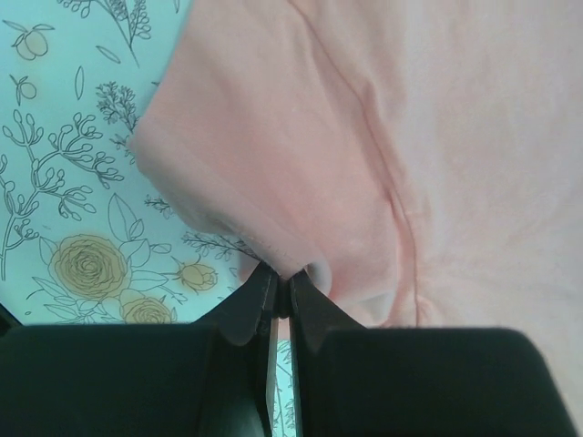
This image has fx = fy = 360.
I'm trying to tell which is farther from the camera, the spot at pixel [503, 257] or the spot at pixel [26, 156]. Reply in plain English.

The spot at pixel [503, 257].

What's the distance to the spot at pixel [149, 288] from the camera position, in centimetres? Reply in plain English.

Maybe 19.4 centimeters.

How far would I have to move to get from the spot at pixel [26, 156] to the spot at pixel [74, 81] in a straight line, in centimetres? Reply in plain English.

approx 4.3 centimeters

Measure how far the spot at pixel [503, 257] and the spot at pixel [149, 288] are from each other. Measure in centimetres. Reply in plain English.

roughly 19.8 centimeters

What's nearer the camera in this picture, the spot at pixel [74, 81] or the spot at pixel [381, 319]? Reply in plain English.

The spot at pixel [74, 81] is closer to the camera.

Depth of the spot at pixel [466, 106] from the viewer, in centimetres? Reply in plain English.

17.0 centimeters, roughly.

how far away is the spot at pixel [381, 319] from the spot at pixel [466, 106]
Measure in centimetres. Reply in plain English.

Around 11.9 centimeters, point to point.

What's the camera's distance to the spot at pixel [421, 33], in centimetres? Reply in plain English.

Roughly 15.8 centimeters.

